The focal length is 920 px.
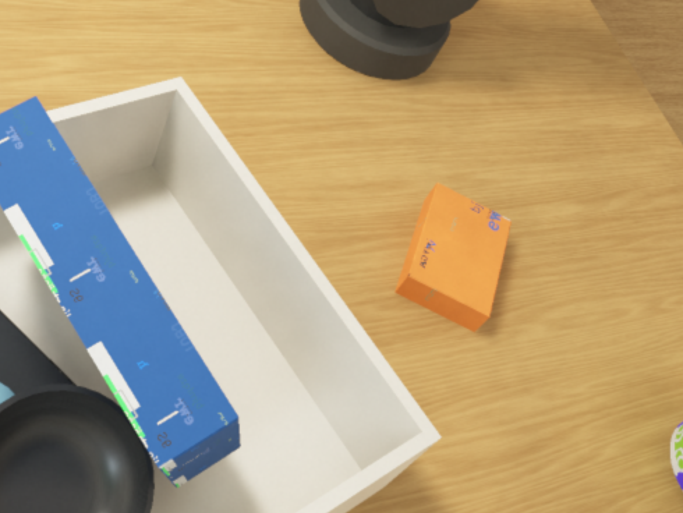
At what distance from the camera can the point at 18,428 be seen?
0.42 metres

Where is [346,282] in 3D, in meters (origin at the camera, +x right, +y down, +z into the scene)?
(0.003, 0.017, 0.606)

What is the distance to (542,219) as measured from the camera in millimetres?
713

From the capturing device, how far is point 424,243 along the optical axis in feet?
2.03

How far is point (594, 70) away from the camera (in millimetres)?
853

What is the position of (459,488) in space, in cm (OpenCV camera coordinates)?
(7.1, 14.0, 55.1)

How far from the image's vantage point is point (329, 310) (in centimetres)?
49.9

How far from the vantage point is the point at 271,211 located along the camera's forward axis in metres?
0.52

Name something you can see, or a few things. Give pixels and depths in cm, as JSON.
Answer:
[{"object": "bowl", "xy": [53, 489], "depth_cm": 43.1}, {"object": "box", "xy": [455, 258], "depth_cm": 62.3}]

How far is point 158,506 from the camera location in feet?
1.55

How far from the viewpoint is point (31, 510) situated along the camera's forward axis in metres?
0.42
